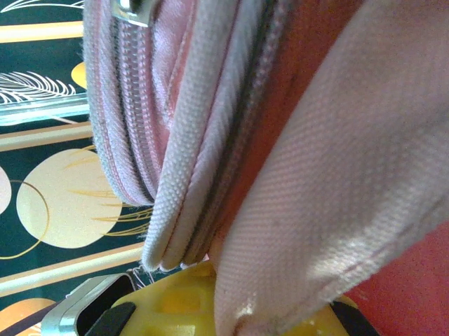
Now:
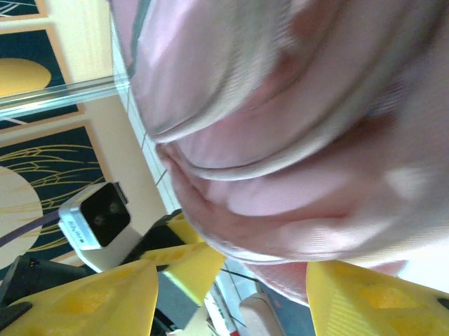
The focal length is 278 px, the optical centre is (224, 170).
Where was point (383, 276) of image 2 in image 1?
on the gripper
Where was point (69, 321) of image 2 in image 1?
on the gripper
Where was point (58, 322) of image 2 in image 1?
on the gripper
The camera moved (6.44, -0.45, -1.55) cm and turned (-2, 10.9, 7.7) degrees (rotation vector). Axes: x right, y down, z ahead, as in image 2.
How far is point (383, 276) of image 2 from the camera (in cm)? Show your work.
Same point in image 1: it moves with the camera, so can't triangulate
Depth by eye: about 7.3 cm
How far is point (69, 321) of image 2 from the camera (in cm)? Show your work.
Same point in image 1: it moves with the camera, so can't triangulate
Depth by eye: about 5.8 cm
